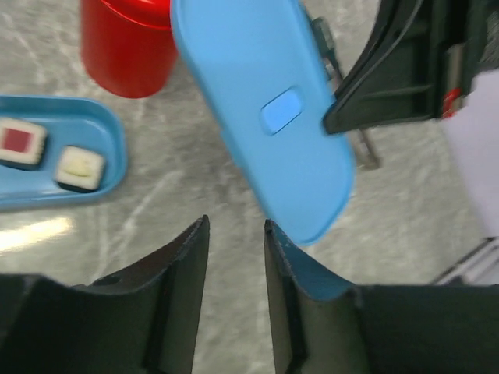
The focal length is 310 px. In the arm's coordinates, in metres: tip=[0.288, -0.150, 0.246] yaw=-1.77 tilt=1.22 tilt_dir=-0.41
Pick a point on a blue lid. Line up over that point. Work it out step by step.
Blue lid: at (250, 52)
Going straight down, the gripper lands at: (141, 253)
Offset right in the picture: about 0.008 m
Offset up in the picture: about 0.107 m
Picture right, in the arm's axes = (cos(yaw), sin(yaw)) = (cos(-1.77), sin(-1.77)) = (-0.198, -0.980)
Picture up, in the arm's axes = (-sin(yaw), cos(yaw)) = (0.980, -0.198)
Move = offset right * picture right + offset up * picture up = 0.008 * (-0.198, -0.980) + 0.107 * (0.980, -0.198) = (0.103, -0.029) m
Target = tip + move = (0.288, -0.150) + (0.103, -0.029) = (0.391, -0.179) m
Length of the move = sqrt(0.103^2 + (-0.029)^2) = 0.107 m
Already lined up (within 0.02 m)? 0.107 >= 0.02, so no
